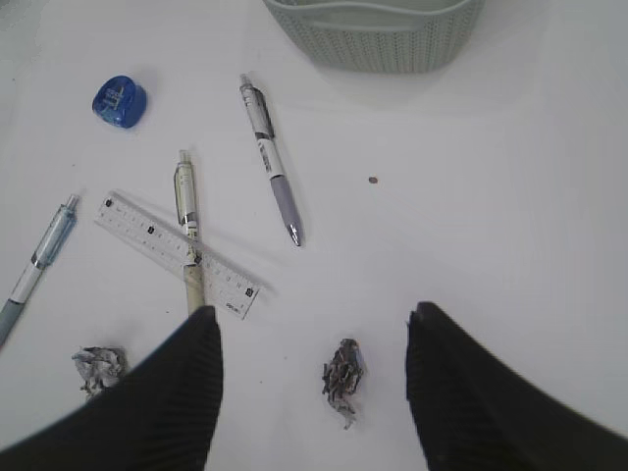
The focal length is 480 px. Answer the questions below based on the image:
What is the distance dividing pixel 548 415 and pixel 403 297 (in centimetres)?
26.0

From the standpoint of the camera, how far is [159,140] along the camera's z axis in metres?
0.399

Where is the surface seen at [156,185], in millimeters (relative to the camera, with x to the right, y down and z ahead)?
(-129, -25, 391)

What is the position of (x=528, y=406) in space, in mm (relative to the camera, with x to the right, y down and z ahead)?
(33, 29, 75)

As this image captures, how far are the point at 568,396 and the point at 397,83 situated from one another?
0.240 meters

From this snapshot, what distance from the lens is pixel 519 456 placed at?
0.061m

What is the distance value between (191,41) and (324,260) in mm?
224

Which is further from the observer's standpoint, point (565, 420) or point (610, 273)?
point (610, 273)

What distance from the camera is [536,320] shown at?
309mm

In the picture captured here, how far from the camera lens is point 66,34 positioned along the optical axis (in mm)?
447

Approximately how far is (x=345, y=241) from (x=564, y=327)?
0.150m

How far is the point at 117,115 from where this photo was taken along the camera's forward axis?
39.5 centimetres

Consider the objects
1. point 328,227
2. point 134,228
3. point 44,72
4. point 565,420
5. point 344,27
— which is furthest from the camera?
point 44,72

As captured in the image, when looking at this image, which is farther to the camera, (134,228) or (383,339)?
(134,228)

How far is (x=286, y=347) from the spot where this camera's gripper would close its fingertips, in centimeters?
22.9

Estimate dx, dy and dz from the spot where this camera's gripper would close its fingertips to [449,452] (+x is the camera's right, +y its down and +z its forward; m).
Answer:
(0.026, 0.018, -0.031)

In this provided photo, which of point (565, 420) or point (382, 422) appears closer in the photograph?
point (565, 420)

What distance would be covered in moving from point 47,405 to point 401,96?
35.6cm

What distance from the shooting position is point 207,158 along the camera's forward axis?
0.386m

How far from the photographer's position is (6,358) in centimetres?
38.5

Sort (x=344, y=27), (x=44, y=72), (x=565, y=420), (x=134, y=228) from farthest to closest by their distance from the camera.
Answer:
(x=44, y=72) → (x=134, y=228) → (x=344, y=27) → (x=565, y=420)

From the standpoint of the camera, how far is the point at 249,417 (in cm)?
33.4

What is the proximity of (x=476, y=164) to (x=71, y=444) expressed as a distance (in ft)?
1.042

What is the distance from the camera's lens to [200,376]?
9.9cm

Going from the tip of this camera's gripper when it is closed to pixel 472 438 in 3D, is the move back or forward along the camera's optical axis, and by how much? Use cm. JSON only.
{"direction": "back", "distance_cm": 4.3}

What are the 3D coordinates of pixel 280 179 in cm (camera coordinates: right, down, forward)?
(-2.7, -2.8, 35.9)

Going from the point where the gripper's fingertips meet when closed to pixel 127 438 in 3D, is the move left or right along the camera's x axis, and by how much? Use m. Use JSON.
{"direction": "left", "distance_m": 0.025}
